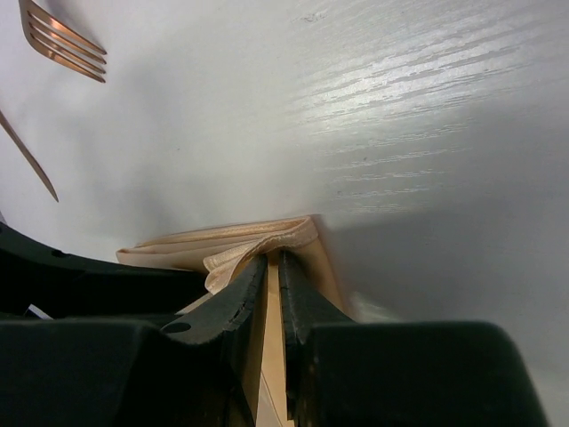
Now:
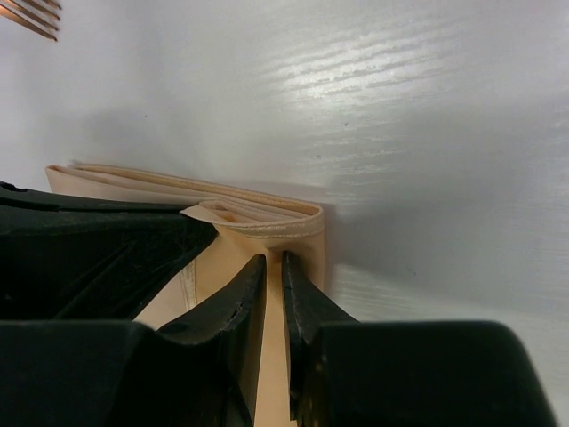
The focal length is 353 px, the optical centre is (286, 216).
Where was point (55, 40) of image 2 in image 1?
[104, 82]
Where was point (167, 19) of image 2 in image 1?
[189, 58]
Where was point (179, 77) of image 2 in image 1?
[202, 114]
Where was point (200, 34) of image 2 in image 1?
[218, 71]
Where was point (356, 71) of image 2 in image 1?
[371, 102]
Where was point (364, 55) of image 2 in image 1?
[378, 84]
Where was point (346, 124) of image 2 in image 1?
[364, 158]
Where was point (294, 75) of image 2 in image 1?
[308, 108]
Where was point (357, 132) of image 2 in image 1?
[377, 167]
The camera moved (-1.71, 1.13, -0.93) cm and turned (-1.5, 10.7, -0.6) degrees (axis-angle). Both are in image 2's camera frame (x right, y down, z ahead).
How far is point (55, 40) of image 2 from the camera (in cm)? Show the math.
Match in image 1: (104, 82)
Lens distortion: small
Without the rotation = (104, 82) rotated by (1.5, -10.7, 0.6) degrees = (9, 51)
Parallax in x = 9 − 55 = -46 px
Pixels from centre = 9 − 286 = -277 px
Depth = (focal length × move right − pixels from centre × move ahead) ÷ parallax = (353 × (-1.71) − (-277) × (-0.93)) ÷ (-46) = (-603.63 − 257.61) ÷ (-46) = -861.24 ÷ (-46) = 18.7 cm
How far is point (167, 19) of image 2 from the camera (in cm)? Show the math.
Match in image 1: (189, 58)
Lens distortion: small
Without the rotation = (189, 58) rotated by (1.5, -10.7, 0.6) degrees = (113, 33)
Parallax in x = 113 − 167 = -54 px
Pixels from centre = 113 − 286 = -173 px
Depth = (focal length × move right − pixels from centre × move ahead) ÷ parallax = (353 × (-1.71) − (-173) × (-0.93)) ÷ (-54) = (-603.63 − 160.89) ÷ (-54) = -764.52 ÷ (-54) = 14.2 cm
